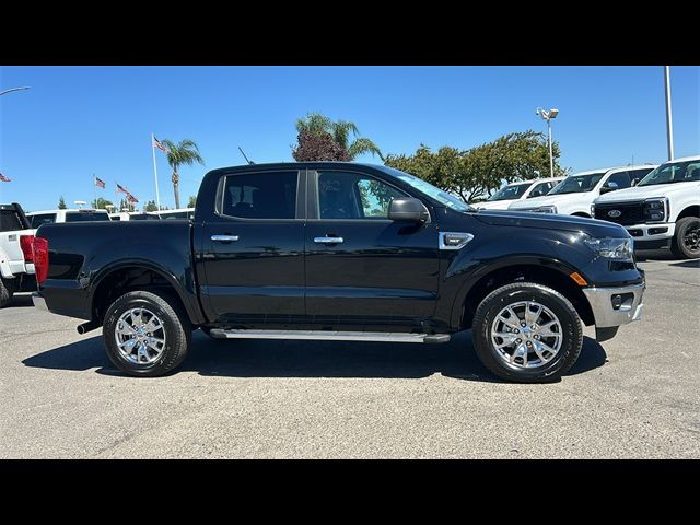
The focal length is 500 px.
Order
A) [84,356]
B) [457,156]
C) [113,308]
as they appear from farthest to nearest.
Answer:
[457,156] > [84,356] > [113,308]

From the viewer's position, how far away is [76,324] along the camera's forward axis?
7.48 meters

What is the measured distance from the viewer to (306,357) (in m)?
5.21

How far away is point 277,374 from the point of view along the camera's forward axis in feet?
15.3

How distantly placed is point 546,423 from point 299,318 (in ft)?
7.24

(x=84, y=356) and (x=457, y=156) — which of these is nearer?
(x=84, y=356)

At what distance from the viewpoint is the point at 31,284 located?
9.65 meters

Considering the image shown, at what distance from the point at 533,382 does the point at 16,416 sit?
4.15m

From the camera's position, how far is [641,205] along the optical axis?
1051 cm

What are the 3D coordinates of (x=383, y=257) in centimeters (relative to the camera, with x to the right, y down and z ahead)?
(29, -4, 429)

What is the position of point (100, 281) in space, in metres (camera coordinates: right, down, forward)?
(-2.39, 0.18, 4.75)

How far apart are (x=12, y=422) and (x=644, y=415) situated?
4.63 metres

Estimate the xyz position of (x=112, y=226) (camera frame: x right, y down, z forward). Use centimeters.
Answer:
(-229, -34, 478)

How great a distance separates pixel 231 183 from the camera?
15.6 ft

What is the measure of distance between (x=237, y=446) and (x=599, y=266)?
3.08m

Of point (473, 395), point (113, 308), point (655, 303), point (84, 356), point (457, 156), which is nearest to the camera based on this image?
point (473, 395)

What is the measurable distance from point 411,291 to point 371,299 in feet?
1.17

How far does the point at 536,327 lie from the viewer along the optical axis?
161 inches

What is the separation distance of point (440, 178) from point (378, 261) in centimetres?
3739

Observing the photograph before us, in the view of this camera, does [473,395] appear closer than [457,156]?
Yes

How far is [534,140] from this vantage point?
1486 inches

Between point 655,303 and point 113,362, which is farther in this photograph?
point 655,303

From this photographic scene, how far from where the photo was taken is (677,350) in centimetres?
481
